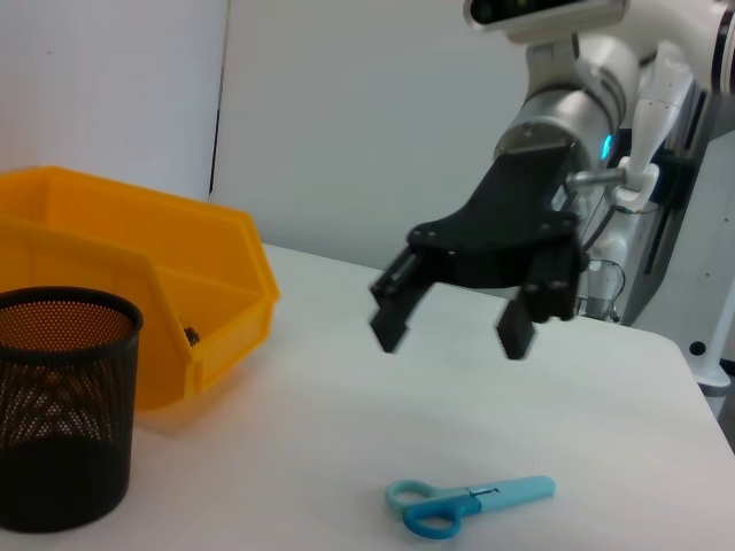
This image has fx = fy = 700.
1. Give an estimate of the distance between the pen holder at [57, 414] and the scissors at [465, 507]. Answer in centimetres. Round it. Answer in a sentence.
The real-world distance between the pen holder at [57, 414] and the scissors at [465, 507] is approximately 24 cm.
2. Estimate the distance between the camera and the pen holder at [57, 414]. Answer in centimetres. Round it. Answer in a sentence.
From the lens, the pen holder at [57, 414] is about 34 cm away.
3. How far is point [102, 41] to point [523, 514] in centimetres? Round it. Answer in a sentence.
A straight line from point [102, 41] to point [523, 514] would be 51 cm long.
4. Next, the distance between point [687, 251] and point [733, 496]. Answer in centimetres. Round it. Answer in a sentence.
The actual distance between point [687, 251] and point [733, 496] is close to 153 cm.
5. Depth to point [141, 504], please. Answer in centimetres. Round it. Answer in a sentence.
The estimated depth of point [141, 504] from the camera is 39 cm.
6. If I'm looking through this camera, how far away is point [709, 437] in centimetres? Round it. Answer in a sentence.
The distance between the lens and point [709, 437] is 58 cm.
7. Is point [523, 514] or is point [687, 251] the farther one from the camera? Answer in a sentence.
Measured from the camera, the farther of point [523, 514] and point [687, 251] is point [687, 251].
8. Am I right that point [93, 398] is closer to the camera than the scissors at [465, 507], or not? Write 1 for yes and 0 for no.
1
